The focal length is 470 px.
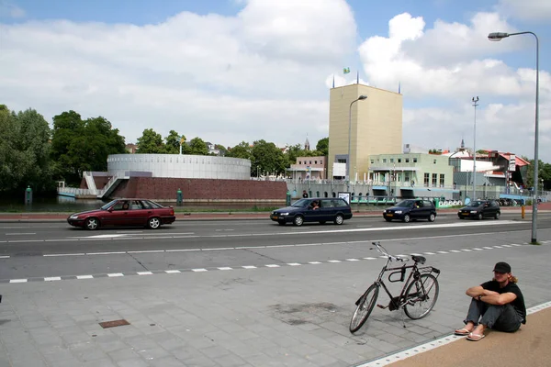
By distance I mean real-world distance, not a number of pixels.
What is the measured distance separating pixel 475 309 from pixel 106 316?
17.1 feet

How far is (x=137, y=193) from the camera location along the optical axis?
2330 inches

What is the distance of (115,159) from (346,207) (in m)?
51.9

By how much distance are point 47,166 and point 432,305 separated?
63.7 metres

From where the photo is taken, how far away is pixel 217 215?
30.6 m

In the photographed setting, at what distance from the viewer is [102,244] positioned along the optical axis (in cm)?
1539

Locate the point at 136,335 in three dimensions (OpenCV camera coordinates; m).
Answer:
(-1.79, 1.96, 6.02)

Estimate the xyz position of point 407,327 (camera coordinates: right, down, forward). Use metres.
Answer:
(1.89, 2.06, 6.71)

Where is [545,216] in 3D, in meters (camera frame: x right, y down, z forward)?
(26.30, 3.18, 45.62)

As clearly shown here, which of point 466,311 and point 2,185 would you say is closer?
point 466,311

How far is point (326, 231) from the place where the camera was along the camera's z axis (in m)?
22.5

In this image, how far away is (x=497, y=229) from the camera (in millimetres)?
26469

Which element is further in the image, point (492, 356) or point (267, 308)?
point (267, 308)

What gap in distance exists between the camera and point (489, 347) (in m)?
5.65

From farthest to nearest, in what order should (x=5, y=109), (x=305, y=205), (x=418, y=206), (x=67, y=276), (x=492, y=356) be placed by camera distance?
(x=5, y=109)
(x=418, y=206)
(x=305, y=205)
(x=67, y=276)
(x=492, y=356)

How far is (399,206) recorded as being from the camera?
30.8 metres

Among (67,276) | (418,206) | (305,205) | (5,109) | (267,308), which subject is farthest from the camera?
(5,109)

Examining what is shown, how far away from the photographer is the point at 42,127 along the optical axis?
62.0 meters

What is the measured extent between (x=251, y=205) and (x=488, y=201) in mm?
34354

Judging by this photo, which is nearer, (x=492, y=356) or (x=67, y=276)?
(x=492, y=356)

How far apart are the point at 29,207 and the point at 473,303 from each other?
122 ft

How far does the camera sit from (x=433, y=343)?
5.91 m

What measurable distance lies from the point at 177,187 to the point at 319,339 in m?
58.4
